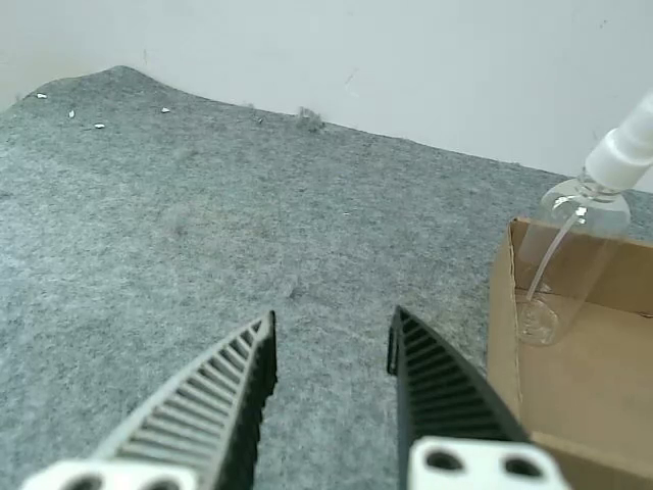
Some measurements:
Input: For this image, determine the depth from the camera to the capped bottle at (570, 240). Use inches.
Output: 10.1
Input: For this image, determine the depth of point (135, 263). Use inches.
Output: 12.8
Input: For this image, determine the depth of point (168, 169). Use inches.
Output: 16.4
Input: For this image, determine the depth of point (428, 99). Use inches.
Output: 19.2
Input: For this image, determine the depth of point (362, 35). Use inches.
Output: 18.4
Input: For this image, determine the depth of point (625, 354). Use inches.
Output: 11.4
